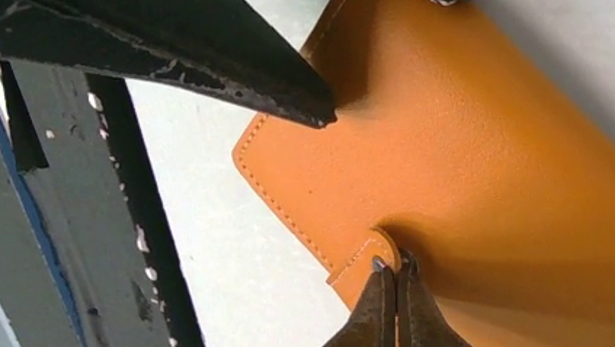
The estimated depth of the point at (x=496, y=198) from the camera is 13.0 cm.
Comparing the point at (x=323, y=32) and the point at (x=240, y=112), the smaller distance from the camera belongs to the point at (x=323, y=32).
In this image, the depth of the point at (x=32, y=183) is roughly 26.1 cm.
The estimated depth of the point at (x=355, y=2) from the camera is 13.0 cm.
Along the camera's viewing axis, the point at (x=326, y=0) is 15.1 cm out.
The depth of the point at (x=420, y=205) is 14.2 cm.
